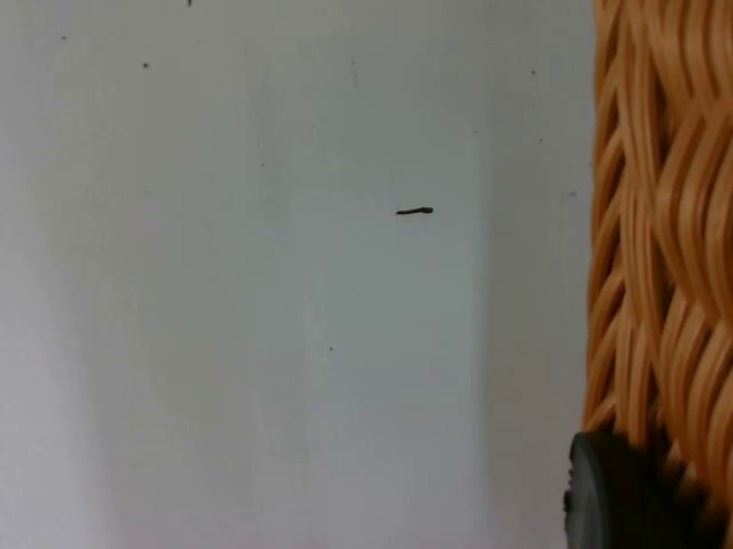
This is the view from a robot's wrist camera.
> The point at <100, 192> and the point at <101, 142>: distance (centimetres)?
Around 1.4 cm, point to point.
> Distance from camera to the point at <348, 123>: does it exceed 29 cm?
No
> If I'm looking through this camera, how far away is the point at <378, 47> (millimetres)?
Its depth is about 230 mm.
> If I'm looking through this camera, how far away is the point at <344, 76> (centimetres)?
Around 22.8 cm.
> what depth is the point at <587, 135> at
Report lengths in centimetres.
Looks like 27.0 cm.
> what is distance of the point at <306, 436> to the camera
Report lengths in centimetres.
25.0 cm.
